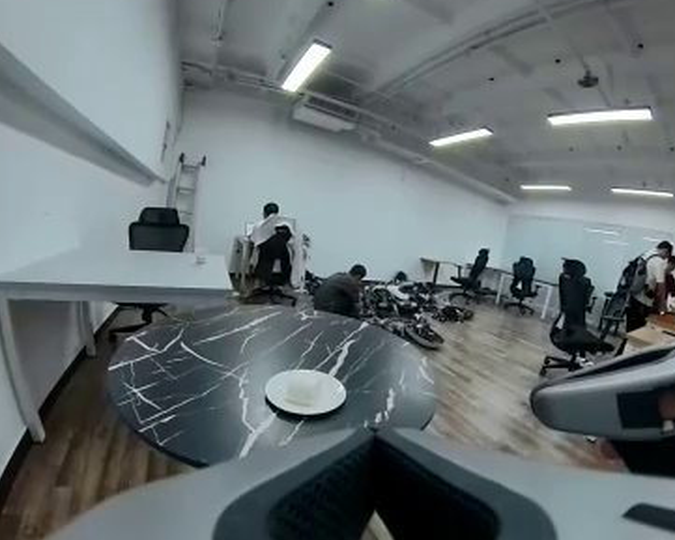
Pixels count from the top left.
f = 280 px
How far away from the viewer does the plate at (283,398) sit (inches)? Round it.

Approximately 19 in.

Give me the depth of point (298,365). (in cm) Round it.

64 cm.

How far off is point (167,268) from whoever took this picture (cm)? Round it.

It's 136 cm away.

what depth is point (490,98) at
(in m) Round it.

I'd estimate 3.93 m.

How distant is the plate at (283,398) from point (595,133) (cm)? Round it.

My estimate is 632 cm.

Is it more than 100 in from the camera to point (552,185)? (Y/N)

Y

